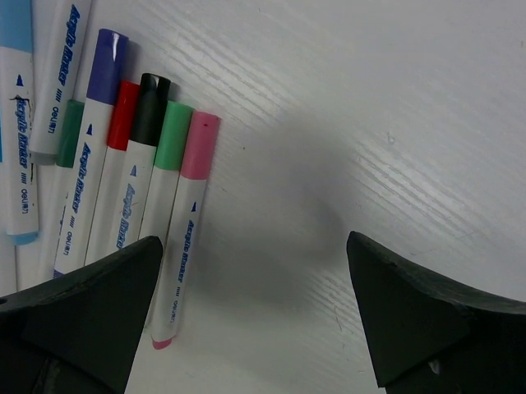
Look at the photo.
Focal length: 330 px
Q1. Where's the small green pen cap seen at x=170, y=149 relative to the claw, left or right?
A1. I'd say left.

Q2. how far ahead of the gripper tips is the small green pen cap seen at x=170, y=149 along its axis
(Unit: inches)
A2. About 1.1 inches along the axis.

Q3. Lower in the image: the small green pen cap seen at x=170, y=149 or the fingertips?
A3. In the image, the fingertips appear lower than the small green pen cap seen at x=170, y=149.

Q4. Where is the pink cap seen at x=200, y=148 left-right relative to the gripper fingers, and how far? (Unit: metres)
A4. Looks like 0.023 metres left.

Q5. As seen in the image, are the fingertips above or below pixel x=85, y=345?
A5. In the image, the fingertips are above pixel x=85, y=345.

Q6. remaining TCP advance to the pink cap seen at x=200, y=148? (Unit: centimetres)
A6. The pink cap seen at x=200, y=148: 3.0 centimetres.

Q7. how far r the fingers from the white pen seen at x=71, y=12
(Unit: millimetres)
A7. The white pen seen at x=71, y=12 is 125 millimetres away.

